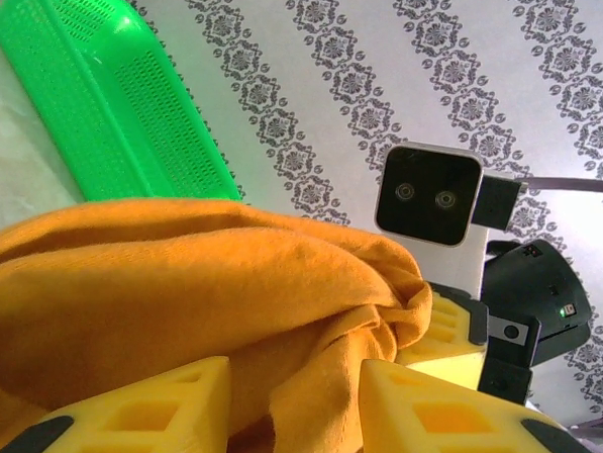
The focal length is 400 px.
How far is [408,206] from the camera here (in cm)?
18.3

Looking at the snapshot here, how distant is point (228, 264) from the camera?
0.307 ft

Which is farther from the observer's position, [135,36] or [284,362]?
[135,36]

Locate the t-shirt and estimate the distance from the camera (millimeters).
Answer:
(309,391), 90 millimeters

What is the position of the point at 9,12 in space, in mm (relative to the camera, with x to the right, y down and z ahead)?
(-314, -230, 419)

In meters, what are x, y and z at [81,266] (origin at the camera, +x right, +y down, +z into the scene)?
(-0.050, 0.009, 0.089)

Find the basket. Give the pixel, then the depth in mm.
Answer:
(107, 108), 398 mm

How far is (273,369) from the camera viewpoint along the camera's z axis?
96 mm

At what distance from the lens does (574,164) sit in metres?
0.572

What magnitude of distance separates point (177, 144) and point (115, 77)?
0.143 m

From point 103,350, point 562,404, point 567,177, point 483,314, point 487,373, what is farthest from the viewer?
point 562,404

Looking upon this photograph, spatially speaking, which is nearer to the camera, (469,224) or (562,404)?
(469,224)

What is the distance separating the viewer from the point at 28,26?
41.4cm

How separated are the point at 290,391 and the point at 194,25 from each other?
2.191 feet

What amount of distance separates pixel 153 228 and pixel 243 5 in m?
0.612

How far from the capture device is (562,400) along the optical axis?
63.3 cm

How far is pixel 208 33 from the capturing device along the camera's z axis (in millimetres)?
628

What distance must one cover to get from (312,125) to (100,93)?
0.318m

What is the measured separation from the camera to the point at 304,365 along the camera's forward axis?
9.7 cm
